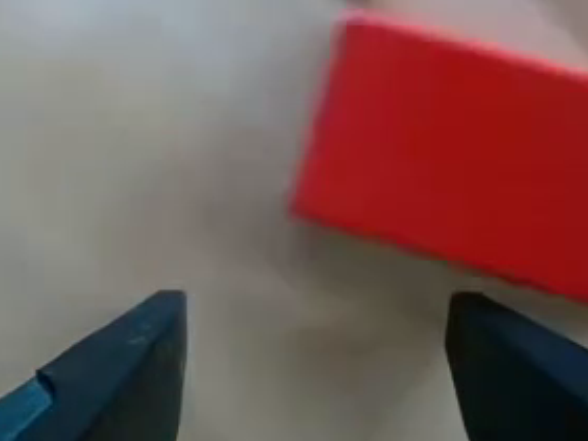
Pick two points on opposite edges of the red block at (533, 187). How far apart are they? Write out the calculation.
Actual size ≈ 2.9 cm
Opposite edges: (508, 278), (567, 68)
Size in pixels = sqrt((567 - 508)^2 + (278 - 68)^2) = 218 px
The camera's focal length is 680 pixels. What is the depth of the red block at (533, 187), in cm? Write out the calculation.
Distance = focal length * actual size / size in pixels = 680 * 2.9 / 218 = 9.0 cm
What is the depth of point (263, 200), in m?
0.115
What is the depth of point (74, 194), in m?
0.121
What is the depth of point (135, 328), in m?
0.090
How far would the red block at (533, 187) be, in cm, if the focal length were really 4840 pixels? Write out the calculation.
Distance = focal length * actual size / size in pixels = 4840 * 2.9 / 218 = 64.4 cm
